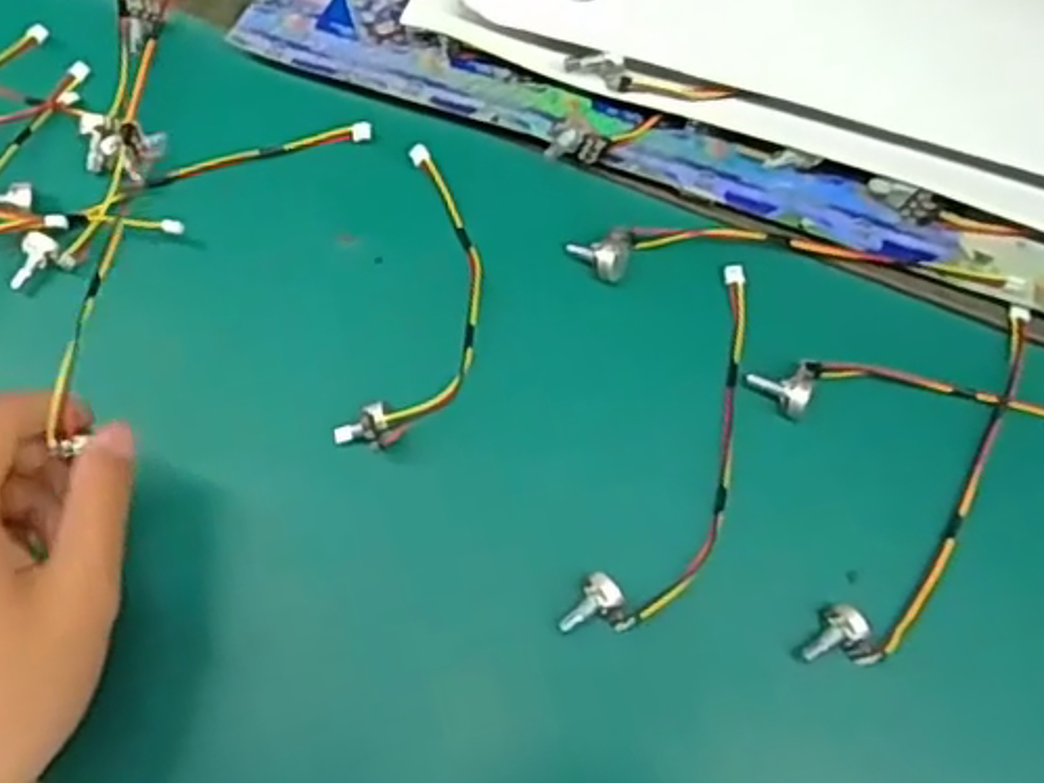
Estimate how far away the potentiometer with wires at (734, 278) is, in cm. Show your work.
Endpoints: (739, 265), (569, 632)
Real size ≈ 15.5 cm
Size in the image = √((739 - 569)² + (632 - 265)²) = 404 px
Focal length ≈ 1170 px
Depth = focal length · real size / size in the image = 1170 · 15.5 / 404 = 44.9 cm
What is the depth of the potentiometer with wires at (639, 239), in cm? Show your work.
Endpoints: (595, 274), (1020, 279)
Real size ≈ 17.1 cm
Size in the image = √((1020 - 595)² + (279 - 274)²) = 425 px
Depth = focal length · real size / size in the image = 1170 · 17.1 / 425 = 47.1 cm
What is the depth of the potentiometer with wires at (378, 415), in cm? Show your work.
Endpoints: (426, 144), (344, 446)
Real size ≈ 12.7 cm
Size in the image = √((426 - 344)² + (446 - 144)²) = 313 px
Depth = focal length · real size / size in the image = 1170 · 12.7 / 313 = 47.5 cm
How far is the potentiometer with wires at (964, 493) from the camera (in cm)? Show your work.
Endpoints: (1028, 310), (871, 664)
Real size ≈ 14.4 cm
Size in the image = √((1028 - 871)² + (664 - 310)²) = 387 px
Depth = focal length · real size / size in the image = 1170 · 14.4 / 387 = 43.5 cm
